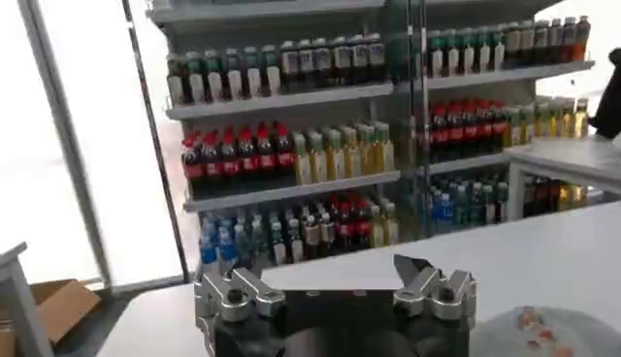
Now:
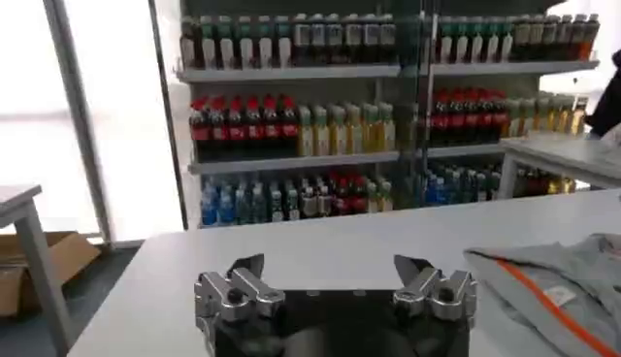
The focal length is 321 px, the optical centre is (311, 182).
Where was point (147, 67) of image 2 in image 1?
[138, 106]
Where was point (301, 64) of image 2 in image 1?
[292, 91]
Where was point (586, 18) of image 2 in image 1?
[576, 20]
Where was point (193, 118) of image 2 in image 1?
[185, 155]
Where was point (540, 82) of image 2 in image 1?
[537, 87]
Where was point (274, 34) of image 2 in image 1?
[261, 64]
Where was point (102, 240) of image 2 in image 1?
[102, 285]
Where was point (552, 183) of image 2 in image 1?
[563, 189]
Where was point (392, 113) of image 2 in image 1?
[389, 131]
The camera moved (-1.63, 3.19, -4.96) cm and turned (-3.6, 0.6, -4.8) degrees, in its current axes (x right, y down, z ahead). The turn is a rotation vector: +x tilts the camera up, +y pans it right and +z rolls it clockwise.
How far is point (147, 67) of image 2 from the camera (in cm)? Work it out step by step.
Same point in image 1: (138, 106)
Lens distortion: small
Without the rotation = (138, 106) rotated by (3.6, -0.6, 4.8) degrees = (138, 69)
Parallax in x = 138 - 147 = -9 px, too small to triangulate
Estimated depth ≈ 168.6 cm
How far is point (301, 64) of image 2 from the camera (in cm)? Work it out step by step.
Same point in image 1: (292, 91)
Lens distortion: small
Without the rotation = (292, 91) rotated by (3.6, -0.6, 4.8) degrees = (297, 67)
Parallax in x = 297 - 301 = -4 px, too small to triangulate
Estimated depth ≈ 129.3 cm
